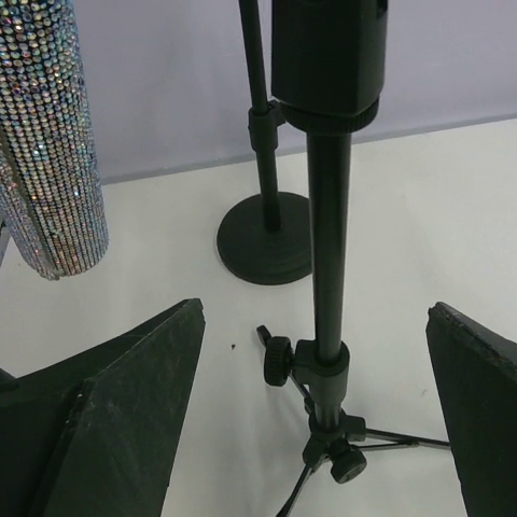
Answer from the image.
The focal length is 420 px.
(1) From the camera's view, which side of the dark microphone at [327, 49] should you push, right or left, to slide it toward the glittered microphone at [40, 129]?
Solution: right
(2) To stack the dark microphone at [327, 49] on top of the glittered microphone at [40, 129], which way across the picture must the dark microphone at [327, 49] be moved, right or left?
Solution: left
